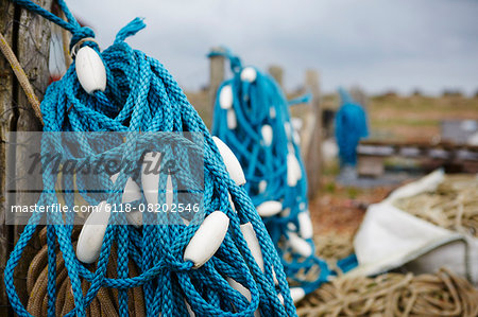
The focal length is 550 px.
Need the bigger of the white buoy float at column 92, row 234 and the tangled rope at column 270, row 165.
tangled rope
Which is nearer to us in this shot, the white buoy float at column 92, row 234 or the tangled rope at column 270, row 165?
white buoy float
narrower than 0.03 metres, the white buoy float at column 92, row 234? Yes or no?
No.
